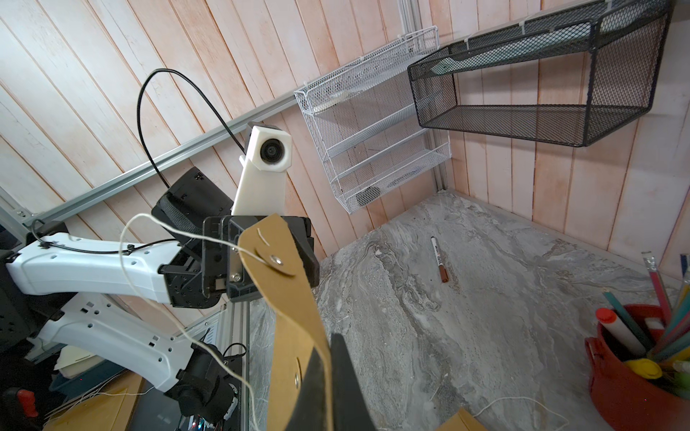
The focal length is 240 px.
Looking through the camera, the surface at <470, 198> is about 708 mm away.
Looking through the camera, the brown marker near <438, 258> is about 573 mm away.
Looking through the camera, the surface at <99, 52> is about 493 mm away.
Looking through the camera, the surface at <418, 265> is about 589 mm away.
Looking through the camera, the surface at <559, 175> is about 500 mm away.
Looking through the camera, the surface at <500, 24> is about 459 mm away.
